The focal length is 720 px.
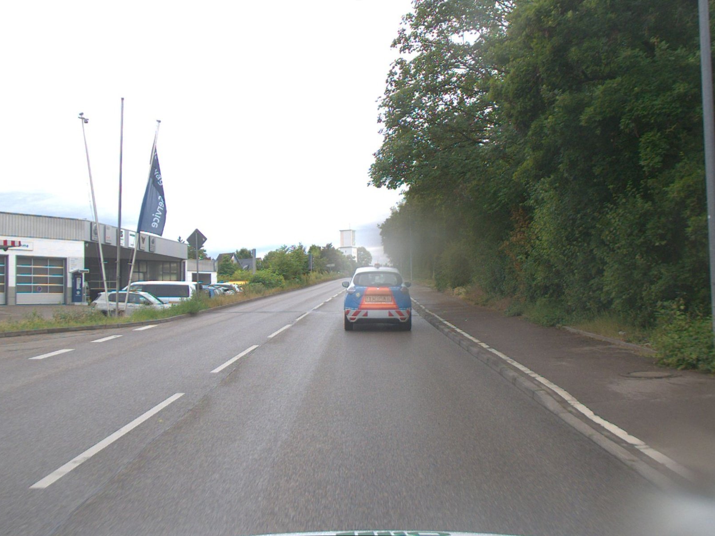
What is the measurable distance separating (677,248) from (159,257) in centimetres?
5880

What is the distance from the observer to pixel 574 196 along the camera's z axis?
14763 mm

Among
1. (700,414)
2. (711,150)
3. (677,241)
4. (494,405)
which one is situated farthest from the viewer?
(677,241)

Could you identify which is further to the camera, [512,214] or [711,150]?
[512,214]

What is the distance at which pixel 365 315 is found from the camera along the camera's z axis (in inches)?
680

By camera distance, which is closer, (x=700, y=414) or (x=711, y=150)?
(x=700, y=414)

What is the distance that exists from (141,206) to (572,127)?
17.3m

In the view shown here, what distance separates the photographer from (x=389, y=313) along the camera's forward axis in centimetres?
1709

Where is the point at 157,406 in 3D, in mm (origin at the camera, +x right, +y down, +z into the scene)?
(-2229, 1473, 8062)

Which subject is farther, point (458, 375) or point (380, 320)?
point (380, 320)

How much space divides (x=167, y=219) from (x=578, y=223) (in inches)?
605

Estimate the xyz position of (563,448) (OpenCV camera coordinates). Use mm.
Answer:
(1798, 1507, 6325)

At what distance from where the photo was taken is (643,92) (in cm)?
1150

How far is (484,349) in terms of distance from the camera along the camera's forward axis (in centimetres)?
1272

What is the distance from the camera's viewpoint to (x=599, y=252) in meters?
14.4

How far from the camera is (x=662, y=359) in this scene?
10.2 metres

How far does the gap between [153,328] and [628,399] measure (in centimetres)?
1362

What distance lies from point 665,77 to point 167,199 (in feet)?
60.9

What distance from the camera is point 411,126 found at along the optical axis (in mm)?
24965

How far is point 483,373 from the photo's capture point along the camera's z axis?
10.6m

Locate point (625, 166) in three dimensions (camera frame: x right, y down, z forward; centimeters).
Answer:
(474, -171, 1275)

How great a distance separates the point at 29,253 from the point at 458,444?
45.8m

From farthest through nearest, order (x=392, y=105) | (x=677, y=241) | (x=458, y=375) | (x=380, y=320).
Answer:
(x=392, y=105), (x=380, y=320), (x=677, y=241), (x=458, y=375)
